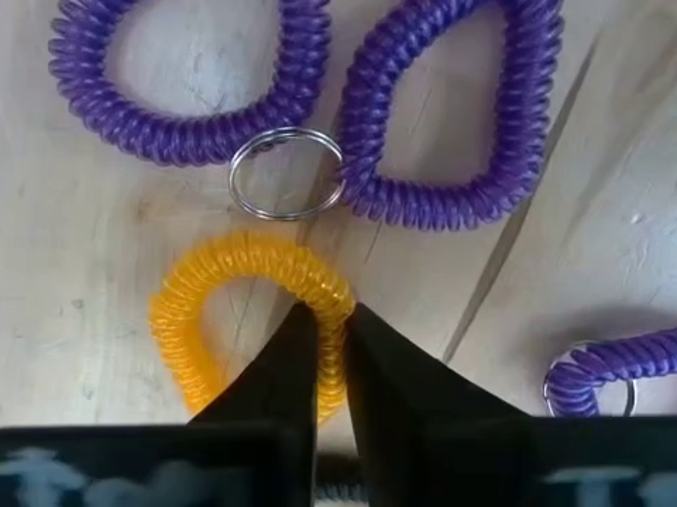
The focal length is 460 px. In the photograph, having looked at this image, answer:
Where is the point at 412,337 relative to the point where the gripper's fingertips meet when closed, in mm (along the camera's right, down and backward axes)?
(18, 2, -2)

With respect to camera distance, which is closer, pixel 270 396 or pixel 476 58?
pixel 270 396

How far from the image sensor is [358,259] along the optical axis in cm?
10.4

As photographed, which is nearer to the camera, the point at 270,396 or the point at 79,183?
the point at 270,396

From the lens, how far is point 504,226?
0.342 ft

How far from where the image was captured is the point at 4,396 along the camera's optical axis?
0.110m

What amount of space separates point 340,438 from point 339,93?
0.086 meters

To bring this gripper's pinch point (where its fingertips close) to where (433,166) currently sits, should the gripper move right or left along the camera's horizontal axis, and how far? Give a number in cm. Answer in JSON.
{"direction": "right", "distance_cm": 2.0}

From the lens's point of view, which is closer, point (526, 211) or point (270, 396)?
point (270, 396)

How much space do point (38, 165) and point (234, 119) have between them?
4.4 cm

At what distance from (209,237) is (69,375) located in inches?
2.09

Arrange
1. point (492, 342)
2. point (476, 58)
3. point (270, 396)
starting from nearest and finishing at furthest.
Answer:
point (270, 396)
point (476, 58)
point (492, 342)

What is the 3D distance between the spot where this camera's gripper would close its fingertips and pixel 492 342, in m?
0.037

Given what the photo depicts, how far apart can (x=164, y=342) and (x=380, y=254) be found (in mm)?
53

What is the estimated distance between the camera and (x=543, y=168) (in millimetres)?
101

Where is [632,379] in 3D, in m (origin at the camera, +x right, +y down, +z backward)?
(0.067, 0.029, -0.112)

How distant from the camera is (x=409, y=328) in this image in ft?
0.365

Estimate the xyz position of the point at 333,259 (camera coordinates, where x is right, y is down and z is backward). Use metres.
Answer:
(-0.001, 0.001, -0.104)

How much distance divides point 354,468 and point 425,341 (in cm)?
4.1

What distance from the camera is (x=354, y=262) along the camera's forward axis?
0.343ft

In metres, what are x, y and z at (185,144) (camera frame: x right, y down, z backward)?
(-0.031, -0.022, -0.089)

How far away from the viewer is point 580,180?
0.102 m

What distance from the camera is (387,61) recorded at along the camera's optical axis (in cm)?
8.6

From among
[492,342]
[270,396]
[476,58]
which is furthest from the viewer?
[492,342]

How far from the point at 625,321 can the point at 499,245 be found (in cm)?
3.7

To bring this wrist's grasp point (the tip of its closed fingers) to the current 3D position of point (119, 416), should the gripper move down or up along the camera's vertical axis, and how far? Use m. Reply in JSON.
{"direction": "down", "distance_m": 0.025}

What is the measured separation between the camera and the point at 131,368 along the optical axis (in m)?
0.110
